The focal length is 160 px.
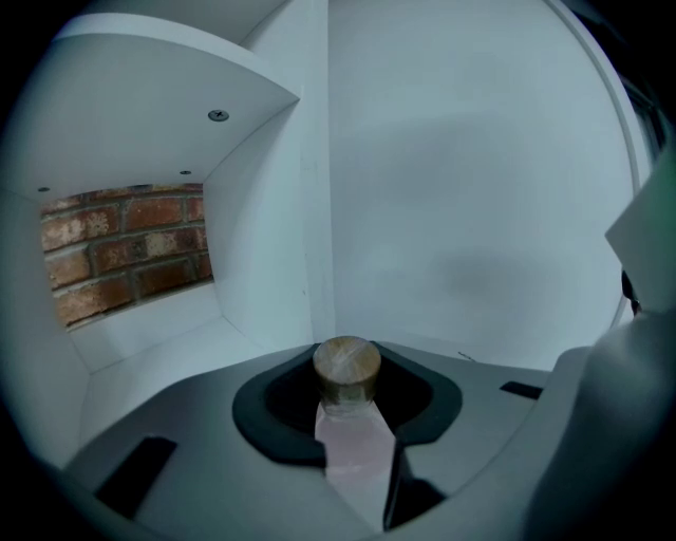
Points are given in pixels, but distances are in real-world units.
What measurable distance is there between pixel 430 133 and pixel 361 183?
0.218 meters

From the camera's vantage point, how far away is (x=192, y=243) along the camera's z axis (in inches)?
9.71

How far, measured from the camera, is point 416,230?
0.363 metres

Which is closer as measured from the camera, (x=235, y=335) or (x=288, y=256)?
(x=288, y=256)

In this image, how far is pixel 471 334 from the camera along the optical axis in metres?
0.336

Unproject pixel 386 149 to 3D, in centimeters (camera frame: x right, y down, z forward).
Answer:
(12.0, -30.9, 34.6)

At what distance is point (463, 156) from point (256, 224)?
43.7 centimetres

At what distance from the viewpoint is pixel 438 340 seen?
1.270ft

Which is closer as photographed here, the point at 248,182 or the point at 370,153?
the point at 248,182

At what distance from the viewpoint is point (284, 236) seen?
111 mm

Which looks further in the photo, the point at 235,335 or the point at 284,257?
the point at 235,335

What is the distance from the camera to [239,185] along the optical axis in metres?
0.127

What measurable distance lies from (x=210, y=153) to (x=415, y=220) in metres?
0.399

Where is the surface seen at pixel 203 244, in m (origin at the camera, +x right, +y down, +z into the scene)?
(-0.278, -0.050, 0.266)

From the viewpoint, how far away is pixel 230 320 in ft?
0.722

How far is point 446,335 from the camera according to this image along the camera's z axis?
0.374 meters

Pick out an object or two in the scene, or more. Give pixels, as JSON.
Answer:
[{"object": "cork stopper", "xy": [348, 364]}]

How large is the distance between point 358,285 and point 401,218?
0.755 feet
